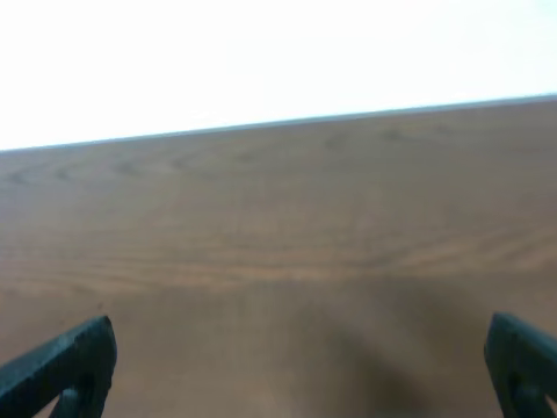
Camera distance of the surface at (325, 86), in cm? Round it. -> About 59 cm from the camera.
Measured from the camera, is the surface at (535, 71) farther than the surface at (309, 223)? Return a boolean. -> true
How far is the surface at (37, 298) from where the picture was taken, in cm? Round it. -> 42 cm, roughly.
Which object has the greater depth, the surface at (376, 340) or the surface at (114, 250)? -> That's the surface at (114, 250).
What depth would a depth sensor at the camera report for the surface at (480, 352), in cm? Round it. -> 29 cm from the camera.
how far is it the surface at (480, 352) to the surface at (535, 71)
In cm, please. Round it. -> Roughly 47 cm.
